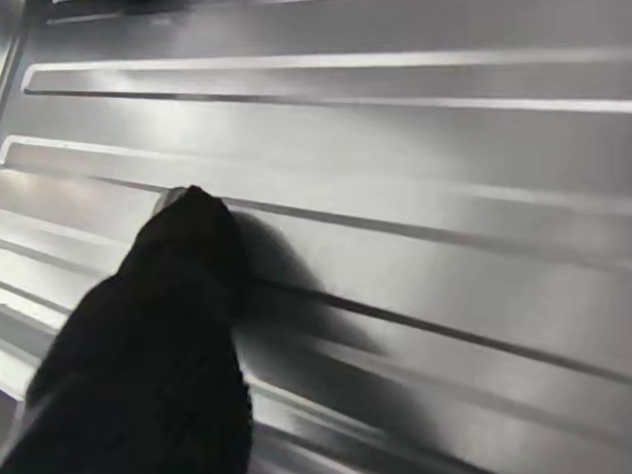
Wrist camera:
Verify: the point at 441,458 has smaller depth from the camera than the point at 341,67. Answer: yes
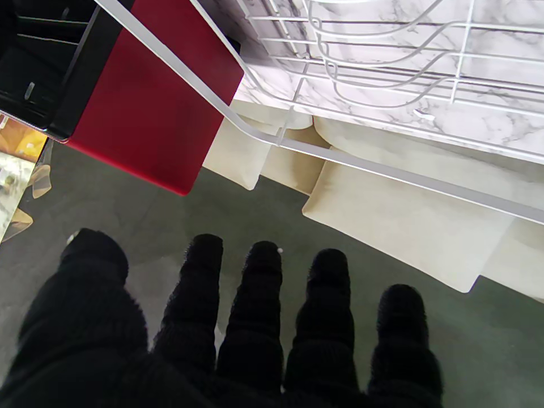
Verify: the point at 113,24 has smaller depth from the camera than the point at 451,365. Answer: yes
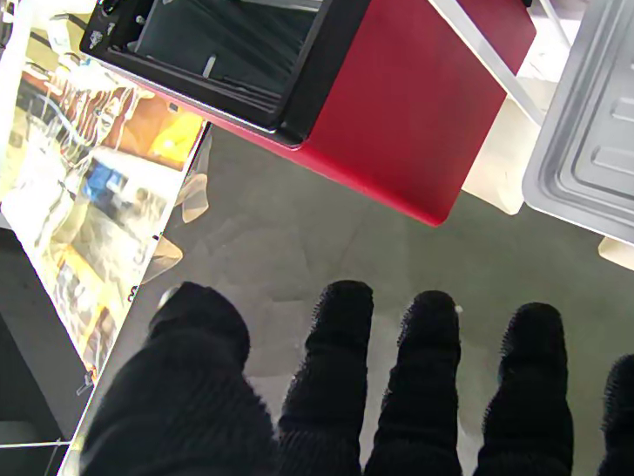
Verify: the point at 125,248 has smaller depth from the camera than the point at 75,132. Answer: yes
